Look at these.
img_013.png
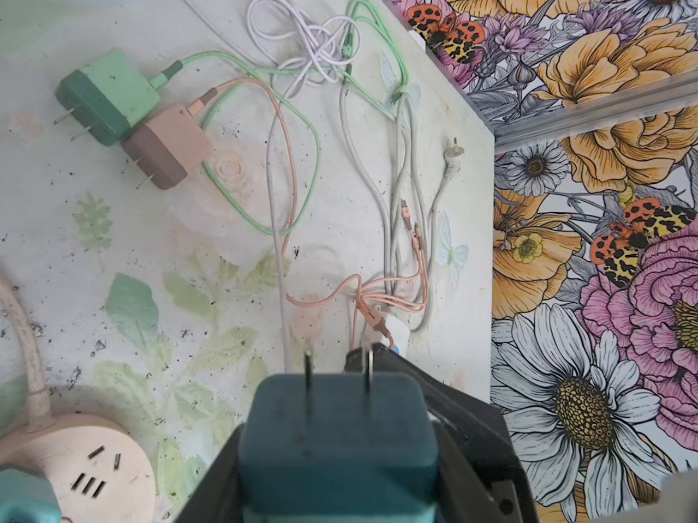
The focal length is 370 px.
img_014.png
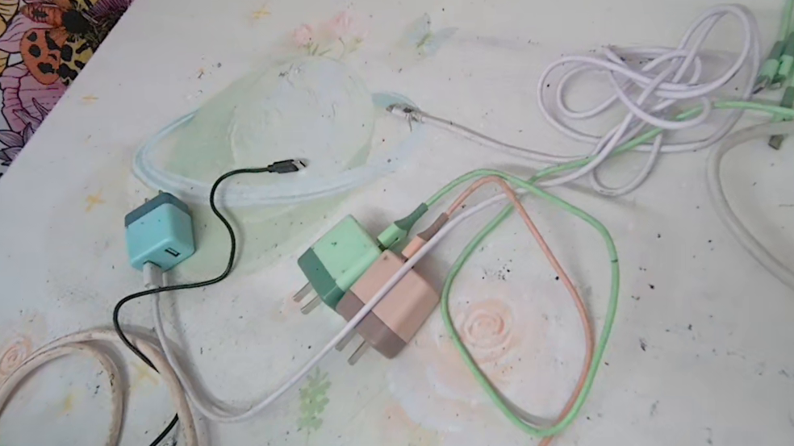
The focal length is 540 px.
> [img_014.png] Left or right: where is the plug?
left
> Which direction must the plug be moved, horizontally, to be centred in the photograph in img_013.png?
right
